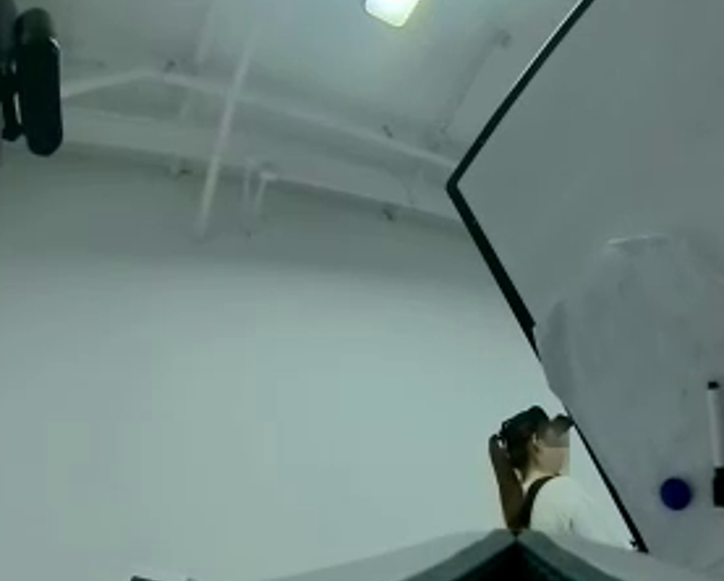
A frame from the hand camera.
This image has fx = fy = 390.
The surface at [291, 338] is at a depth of 7 ft.
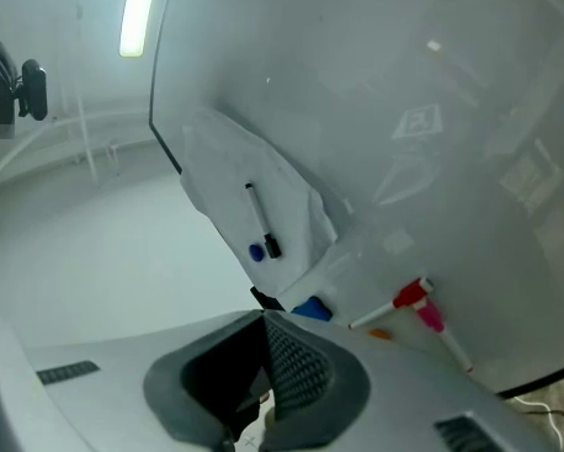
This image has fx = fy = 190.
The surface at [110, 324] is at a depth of 3 ft.
